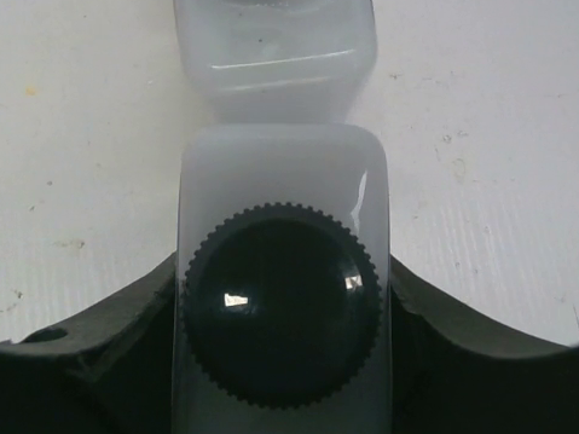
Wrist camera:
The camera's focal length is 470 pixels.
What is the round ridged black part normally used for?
Closing the container
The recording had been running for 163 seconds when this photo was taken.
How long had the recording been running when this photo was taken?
It had been running for 163 seconds.
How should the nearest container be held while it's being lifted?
Upright, gripped by its sides
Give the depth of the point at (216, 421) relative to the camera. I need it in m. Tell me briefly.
About 0.093 metres.
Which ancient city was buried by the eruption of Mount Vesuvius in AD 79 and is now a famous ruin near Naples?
The city was Pompeii.
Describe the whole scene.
A whitish, translucent container with a round black ridged cap is close to the camera, between dark gripper fingers. Another whitish, translucent object is partly visible beyond it. The surface behind them is pale and has small specks and marks.
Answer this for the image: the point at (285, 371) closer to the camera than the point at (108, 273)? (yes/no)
Yes.
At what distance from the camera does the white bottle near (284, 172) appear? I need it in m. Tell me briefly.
0.093 metres or so.
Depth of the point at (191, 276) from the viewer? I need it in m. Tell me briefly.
The point at (191, 276) sits about 0.086 metres away.
